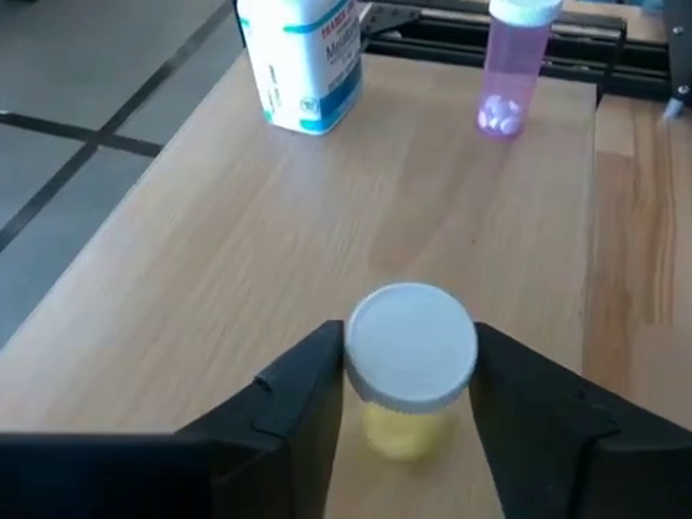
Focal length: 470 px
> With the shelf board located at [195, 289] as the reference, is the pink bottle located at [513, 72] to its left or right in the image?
right
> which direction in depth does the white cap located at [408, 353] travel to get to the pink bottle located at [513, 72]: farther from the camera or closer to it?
farther
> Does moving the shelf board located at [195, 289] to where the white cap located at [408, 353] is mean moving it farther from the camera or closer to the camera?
closer
